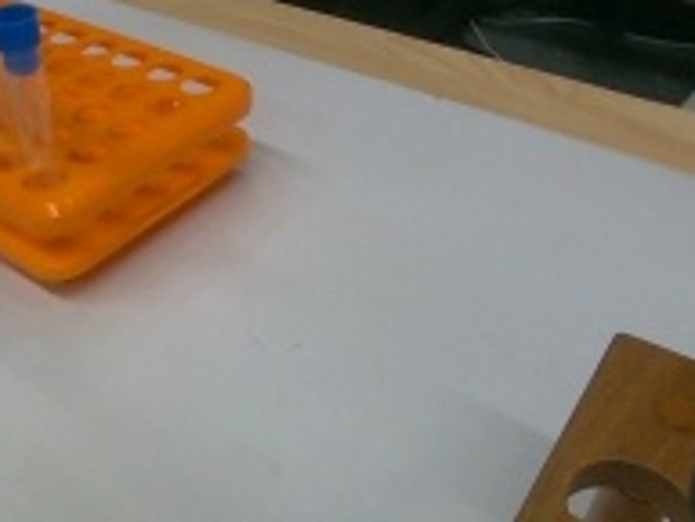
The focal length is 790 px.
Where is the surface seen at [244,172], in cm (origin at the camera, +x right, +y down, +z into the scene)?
(-5.1, -4.3, 38.1)

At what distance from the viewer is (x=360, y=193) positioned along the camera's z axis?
1.215 feet

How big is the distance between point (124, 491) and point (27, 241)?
0.373 feet

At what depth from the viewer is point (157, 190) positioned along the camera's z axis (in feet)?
1.075

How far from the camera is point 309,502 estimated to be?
0.797 ft

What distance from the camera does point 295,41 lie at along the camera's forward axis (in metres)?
0.535

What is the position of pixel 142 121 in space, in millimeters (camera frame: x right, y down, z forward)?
(-86, -58, 325)

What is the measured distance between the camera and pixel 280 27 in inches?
21.68

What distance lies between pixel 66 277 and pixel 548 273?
0.633 ft

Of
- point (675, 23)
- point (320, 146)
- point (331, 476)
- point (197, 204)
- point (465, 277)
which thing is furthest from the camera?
point (675, 23)

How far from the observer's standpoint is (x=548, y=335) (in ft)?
1.002

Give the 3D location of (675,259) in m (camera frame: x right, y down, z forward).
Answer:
(0.131, 0.000, 0.343)

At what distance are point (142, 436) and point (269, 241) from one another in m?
0.113

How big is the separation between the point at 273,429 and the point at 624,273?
0.161 metres

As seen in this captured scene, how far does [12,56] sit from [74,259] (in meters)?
0.081

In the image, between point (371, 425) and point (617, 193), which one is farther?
point (617, 193)

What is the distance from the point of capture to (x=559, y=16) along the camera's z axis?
2014mm

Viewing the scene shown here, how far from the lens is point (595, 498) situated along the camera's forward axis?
0.193 metres

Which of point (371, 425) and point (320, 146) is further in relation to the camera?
point (320, 146)

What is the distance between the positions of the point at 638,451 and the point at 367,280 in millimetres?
175

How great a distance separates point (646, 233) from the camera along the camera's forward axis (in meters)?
0.355

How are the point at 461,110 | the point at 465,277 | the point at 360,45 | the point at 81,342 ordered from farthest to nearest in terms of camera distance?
the point at 360,45 > the point at 461,110 > the point at 465,277 > the point at 81,342
